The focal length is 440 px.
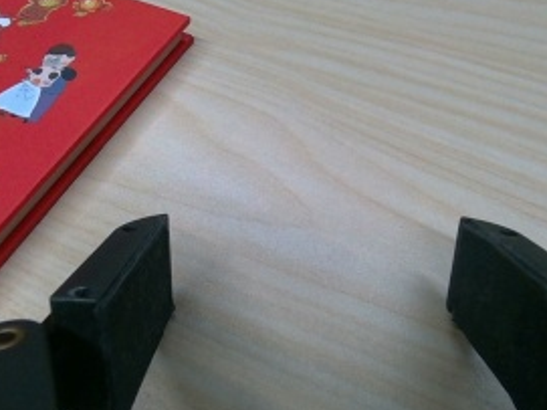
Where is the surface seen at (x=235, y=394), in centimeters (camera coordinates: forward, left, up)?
(9.4, 0.8, -4.1)

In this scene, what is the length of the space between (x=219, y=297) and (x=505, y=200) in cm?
8.2

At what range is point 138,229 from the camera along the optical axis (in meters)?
0.081

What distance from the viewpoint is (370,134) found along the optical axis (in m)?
0.133

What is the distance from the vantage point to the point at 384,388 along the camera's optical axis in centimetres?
9.5

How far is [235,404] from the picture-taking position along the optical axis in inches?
3.66

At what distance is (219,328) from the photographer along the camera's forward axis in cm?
10.2

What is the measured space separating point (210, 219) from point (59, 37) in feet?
0.260

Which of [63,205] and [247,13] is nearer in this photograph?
[63,205]

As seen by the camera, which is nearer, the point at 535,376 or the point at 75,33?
the point at 535,376

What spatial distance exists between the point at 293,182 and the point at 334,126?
25mm

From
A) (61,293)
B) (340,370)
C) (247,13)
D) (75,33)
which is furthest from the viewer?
(247,13)

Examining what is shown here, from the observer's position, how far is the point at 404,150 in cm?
13.0

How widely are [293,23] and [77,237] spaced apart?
0.347 ft

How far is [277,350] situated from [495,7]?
15.2 centimetres

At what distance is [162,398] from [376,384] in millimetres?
47

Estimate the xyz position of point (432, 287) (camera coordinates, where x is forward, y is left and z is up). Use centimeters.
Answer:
(10.8, -3.9, -2.0)

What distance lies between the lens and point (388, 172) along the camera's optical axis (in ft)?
0.413

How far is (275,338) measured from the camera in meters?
0.101

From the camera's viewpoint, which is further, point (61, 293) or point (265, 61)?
point (265, 61)

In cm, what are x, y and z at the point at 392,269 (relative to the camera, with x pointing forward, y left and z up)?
(11.0, -3.0, -1.6)

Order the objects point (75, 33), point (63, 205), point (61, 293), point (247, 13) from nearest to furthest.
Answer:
point (61, 293), point (63, 205), point (75, 33), point (247, 13)

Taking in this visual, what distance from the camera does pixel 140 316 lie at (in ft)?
0.234
